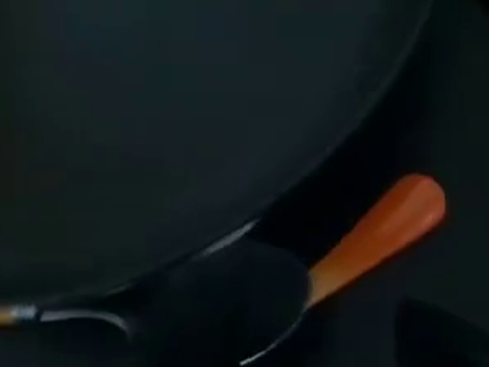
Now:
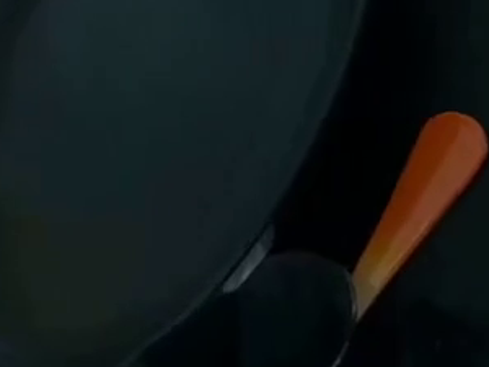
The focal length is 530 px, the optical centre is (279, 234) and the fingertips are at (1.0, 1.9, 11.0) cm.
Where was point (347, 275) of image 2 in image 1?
[306, 271]
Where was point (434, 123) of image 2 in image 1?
[406, 181]
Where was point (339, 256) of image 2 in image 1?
[301, 257]
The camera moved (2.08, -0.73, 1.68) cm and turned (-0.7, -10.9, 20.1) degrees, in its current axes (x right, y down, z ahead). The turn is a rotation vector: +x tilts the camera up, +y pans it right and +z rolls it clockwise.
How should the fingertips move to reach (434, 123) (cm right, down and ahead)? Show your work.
In image 1: (406, 181)
Lens distortion: small
Without the rotation = (406, 181) rotated by (0.7, 10.9, -20.1) degrees = (488, 110)
Disparity in x = 488 − 434 = 54 px
Pixels from centre = 488 − 279 = 209 px
Depth = (focal length × move right − pixels from centre × move ahead) / disparity = (530 × 2.08 − 209 × 1.68) / 54 = (1102.4 − 351.12) / 54 = 751.28 / 54 = 13.9 cm
Right of the camera = (x − centre x) × depth / focal length = (434 − 279) × 13.9 / 530 = 4.1 cm
Down from the camera = (y − centre y) × depth / focal length = (123 − 234) × 13.9 / 530 = -2.9 cm
From the fingertips = (right, down, depth) − fingertips = (4.1, -2.9, 13.9) − (1.0, 1.9, 11.0) = (3.1, -4.8, 2.9) cm
Would closing now pinch that exact spot? no
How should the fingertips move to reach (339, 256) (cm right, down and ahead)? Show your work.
In image 1: (301, 257)
Lens distortion: small
Without the rotation = (301, 257) rotated by (0.7, 10.9, -20.1) degrees = (408, 224)
Disparity in x = 408 − 339 = 69 px
Pixels from centre = 408 − 279 = 129 px
Depth = (focal length × move right − pixels from centre × move ahead) / disparity = (530 × 2.08 − 129 × 1.68) / 69 = (1102.4 − 216.72) / 69 = 885.68 / 69 = 12.8 cm
Right of the camera = (x − centre x) × depth / focal length = (339 − 279) × 12.8 / 530 = 1.4 cm
Down from the camera = (y − centre y) × depth / focal length = (256 − 234) × 12.8 / 530 = 0.5 cm
From the fingertips = (right, down, depth) − fingertips = (1.4, 0.5, 12.8) − (1.0, 1.9, 11.0) = (0.4, -1.4, 1.8) cm
Would closing now pinch that exact spot? no
